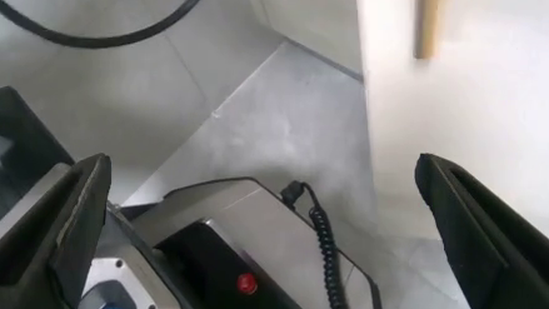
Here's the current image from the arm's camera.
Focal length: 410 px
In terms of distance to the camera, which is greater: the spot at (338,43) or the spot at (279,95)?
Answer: spot at (279,95)
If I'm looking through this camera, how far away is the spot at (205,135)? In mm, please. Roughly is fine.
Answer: 1020
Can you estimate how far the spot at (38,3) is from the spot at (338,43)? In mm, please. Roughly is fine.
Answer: 500
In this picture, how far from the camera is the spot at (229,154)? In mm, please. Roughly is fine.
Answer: 976
